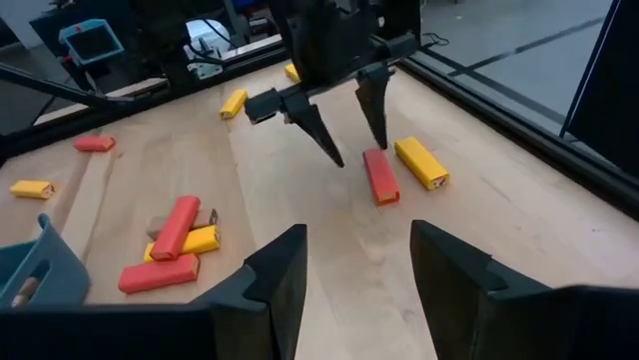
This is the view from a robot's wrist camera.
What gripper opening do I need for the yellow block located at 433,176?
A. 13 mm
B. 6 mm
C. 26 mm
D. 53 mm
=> C. 26 mm
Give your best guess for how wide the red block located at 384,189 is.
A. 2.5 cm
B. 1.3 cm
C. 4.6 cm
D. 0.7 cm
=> A. 2.5 cm
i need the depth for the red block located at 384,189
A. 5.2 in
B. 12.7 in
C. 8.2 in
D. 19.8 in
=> B. 12.7 in
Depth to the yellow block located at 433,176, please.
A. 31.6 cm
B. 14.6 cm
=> A. 31.6 cm
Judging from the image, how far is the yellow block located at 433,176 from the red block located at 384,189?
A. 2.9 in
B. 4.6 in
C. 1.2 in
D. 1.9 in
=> D. 1.9 in
